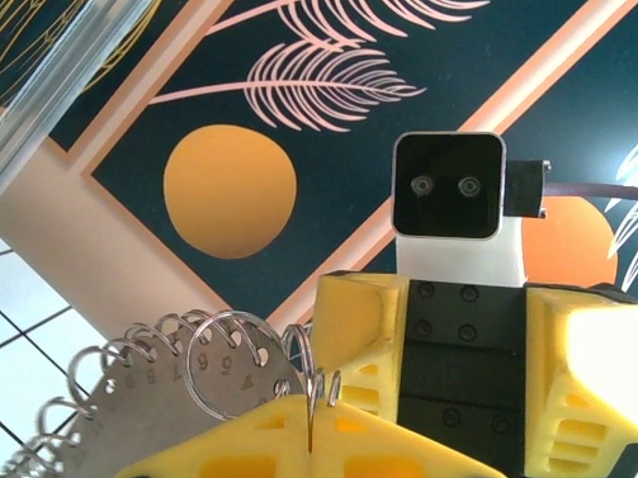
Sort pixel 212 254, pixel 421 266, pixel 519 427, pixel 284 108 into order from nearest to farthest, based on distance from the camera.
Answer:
pixel 519 427 < pixel 421 266 < pixel 284 108 < pixel 212 254

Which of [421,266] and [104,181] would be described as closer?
[421,266]

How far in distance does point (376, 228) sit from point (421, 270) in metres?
0.450

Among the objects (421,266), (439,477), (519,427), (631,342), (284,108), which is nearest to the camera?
(439,477)

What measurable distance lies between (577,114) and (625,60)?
0.077 metres

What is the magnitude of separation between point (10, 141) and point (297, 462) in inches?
28.19

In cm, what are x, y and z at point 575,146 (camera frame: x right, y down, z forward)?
(30.8, -11.2, 61.3)

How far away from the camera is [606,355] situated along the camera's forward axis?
11.4cm

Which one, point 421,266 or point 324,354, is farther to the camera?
point 421,266

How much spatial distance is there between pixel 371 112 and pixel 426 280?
456 millimetres

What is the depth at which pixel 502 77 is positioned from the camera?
1.984ft

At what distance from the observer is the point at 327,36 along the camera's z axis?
61.2 cm

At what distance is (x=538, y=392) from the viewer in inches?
5.06

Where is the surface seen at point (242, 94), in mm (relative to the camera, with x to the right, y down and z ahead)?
(-97, -183, 633)

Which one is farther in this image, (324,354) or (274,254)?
(274,254)

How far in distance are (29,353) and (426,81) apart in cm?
54.1

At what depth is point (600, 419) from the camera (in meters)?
0.117

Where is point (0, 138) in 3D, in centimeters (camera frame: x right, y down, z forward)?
(-41.5, -13.1, 63.4)

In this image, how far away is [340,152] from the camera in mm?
638

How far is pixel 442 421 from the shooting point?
0.577ft

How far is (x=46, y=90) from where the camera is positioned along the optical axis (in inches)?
24.44

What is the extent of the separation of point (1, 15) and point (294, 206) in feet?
1.248

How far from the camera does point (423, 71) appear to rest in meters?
0.611
